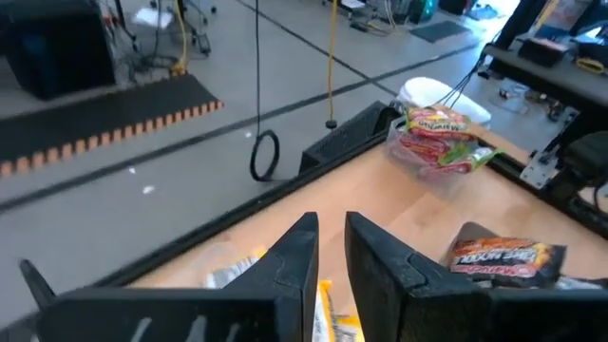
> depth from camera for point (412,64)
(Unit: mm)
Close to 3430 millimetres.
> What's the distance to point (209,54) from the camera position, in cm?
It's about 271.9 centimetres away.
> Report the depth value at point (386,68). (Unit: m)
Roughly 3.198 metres.
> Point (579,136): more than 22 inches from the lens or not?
yes
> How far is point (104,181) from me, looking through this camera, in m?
Roughly 1.543 metres.
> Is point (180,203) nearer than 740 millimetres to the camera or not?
no
